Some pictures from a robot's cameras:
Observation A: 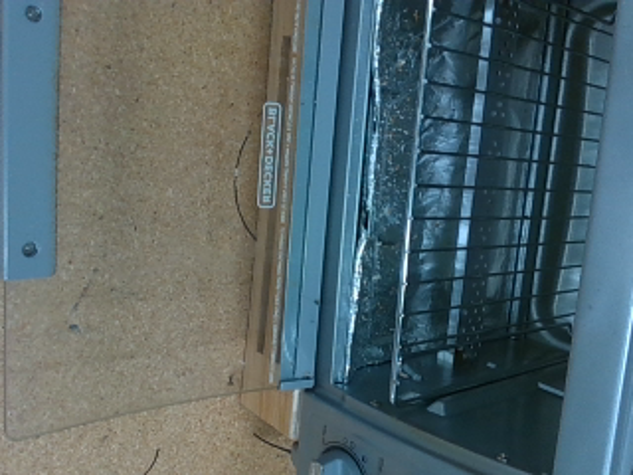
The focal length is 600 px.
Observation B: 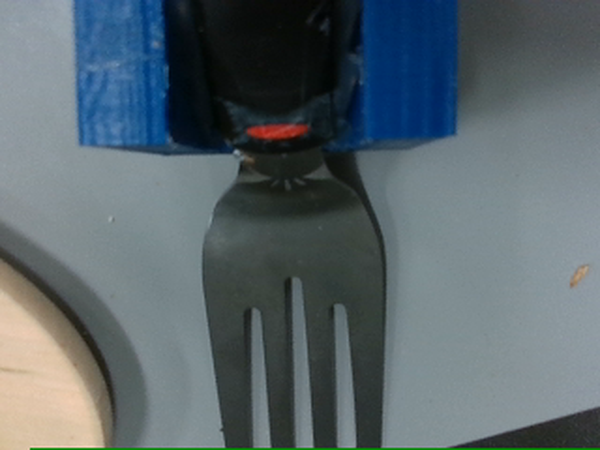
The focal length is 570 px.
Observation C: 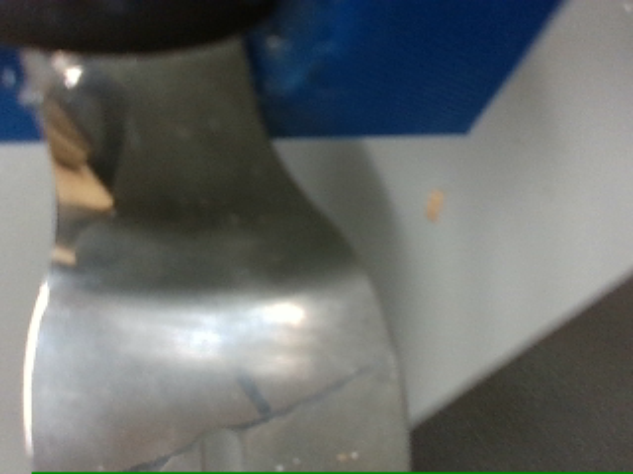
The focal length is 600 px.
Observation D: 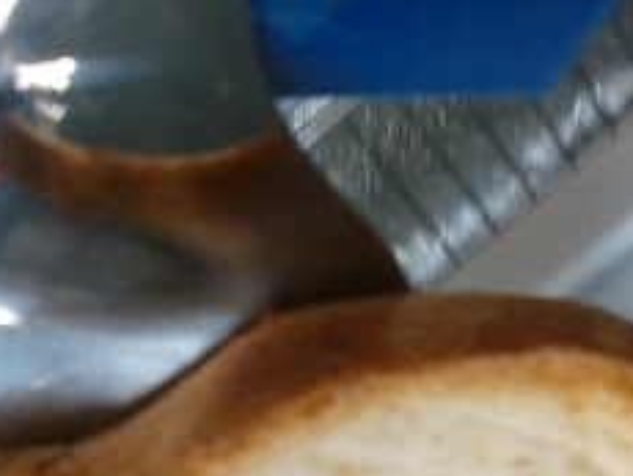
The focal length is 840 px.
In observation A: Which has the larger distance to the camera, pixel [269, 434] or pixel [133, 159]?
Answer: pixel [269, 434]
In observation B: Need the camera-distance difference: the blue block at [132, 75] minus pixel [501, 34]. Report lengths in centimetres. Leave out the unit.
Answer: -4.3
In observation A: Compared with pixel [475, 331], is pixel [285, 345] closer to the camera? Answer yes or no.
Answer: yes
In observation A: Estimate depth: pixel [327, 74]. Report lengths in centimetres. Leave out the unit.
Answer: 35.2
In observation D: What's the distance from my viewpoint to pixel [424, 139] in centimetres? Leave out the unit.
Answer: 34.8
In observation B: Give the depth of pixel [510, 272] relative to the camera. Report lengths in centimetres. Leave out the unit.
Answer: 13.8
